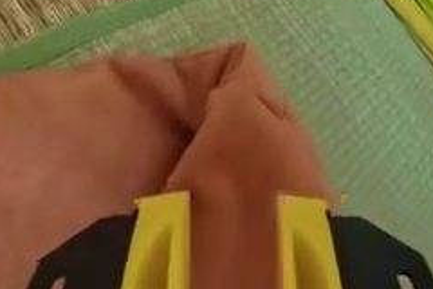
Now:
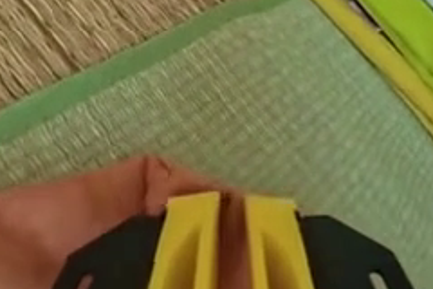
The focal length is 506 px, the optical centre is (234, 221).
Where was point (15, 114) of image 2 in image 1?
[127, 9]
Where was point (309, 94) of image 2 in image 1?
[347, 29]
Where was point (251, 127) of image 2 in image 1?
[304, 46]
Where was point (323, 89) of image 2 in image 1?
[358, 27]
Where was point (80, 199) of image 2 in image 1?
[188, 72]
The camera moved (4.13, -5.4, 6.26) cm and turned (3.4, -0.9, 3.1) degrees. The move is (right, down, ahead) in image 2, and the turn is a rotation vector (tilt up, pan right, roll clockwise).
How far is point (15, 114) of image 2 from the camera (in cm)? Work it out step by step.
Match in image 1: (127, 9)
Lens distortion: too large to triangulate
Estimated depth: about 22.9 cm
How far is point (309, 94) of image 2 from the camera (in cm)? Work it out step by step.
Match in image 1: (347, 29)
Lens distortion: too large to triangulate
Estimated depth: about 36.0 cm
